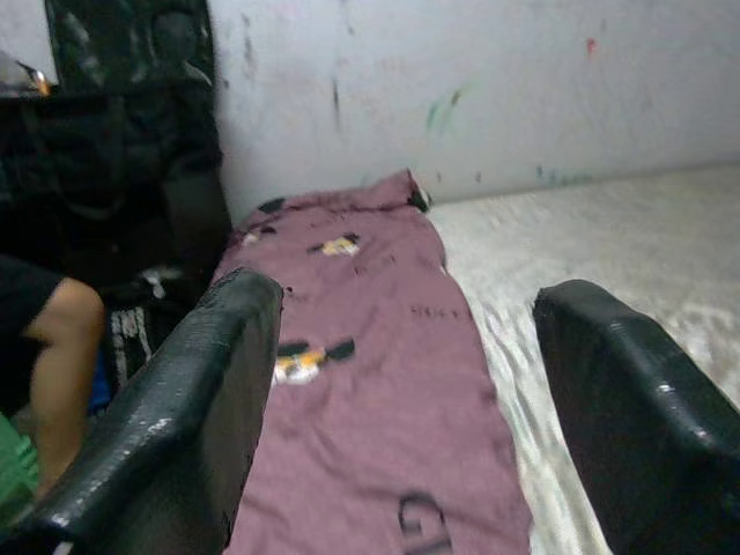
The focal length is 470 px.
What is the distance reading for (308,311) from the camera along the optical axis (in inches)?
32.34

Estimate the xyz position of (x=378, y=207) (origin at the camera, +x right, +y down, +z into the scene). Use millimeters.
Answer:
(28, -178, 1256)

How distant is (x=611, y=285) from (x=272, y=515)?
25.02 inches

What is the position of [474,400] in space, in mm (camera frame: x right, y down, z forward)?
(120, 142, 531)

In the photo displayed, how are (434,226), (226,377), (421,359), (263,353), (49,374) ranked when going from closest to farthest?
(226,377) < (263,353) < (421,359) < (49,374) < (434,226)

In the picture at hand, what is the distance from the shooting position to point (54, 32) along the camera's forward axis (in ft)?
4.090

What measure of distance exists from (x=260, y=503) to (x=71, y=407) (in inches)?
28.00

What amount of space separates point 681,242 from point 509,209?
42.8 centimetres

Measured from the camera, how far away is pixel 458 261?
3.192 feet

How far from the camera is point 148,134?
3.279 ft

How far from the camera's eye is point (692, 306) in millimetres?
685

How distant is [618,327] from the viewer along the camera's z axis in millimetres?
75

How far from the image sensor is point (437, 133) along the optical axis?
1352mm

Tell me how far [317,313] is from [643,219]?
0.755m

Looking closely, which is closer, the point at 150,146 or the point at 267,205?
the point at 150,146

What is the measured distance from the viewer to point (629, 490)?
6.9cm

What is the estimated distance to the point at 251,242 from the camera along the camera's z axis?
1.216m

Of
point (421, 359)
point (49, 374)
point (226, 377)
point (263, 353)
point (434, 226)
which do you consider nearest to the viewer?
point (226, 377)

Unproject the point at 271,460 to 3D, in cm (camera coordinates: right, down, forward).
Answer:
(-10.3, 19.7, 50.1)

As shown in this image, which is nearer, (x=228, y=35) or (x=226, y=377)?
(x=226, y=377)

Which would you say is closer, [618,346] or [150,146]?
[618,346]

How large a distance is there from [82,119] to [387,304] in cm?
74.6

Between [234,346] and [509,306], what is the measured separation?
74.3cm
